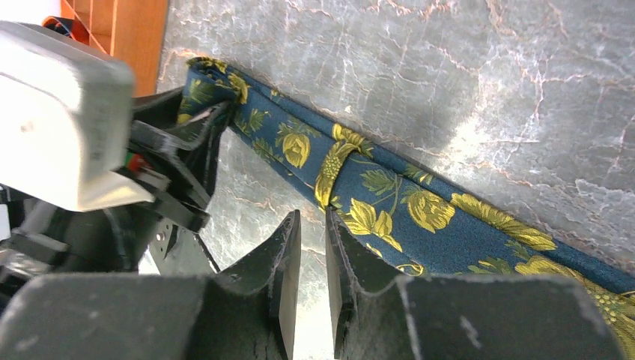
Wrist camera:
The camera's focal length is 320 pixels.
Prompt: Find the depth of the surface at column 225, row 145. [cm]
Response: The depth is 29.5cm.

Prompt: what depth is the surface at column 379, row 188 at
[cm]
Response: The depth is 17.7cm.

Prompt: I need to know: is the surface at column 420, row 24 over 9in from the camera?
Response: No.

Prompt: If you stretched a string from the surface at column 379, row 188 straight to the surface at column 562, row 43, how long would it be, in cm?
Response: Estimated: 9.9cm.

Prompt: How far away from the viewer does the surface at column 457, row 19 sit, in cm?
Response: I'd estimate 14.9cm.

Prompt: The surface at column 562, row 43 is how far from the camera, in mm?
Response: Looks like 124mm.

